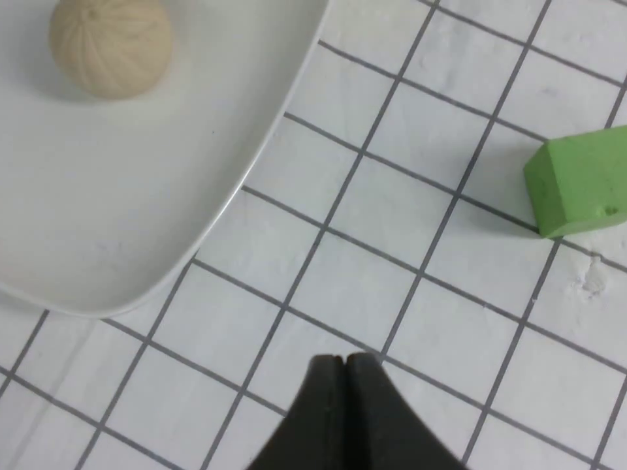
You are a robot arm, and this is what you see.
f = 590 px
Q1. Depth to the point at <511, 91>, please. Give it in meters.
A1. 0.277 metres

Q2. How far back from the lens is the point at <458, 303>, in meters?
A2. 0.257 metres

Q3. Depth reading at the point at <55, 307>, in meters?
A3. 0.241 metres

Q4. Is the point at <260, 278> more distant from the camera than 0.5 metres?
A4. No

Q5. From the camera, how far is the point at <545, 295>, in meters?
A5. 0.256 metres

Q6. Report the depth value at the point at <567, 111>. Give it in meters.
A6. 0.273 metres

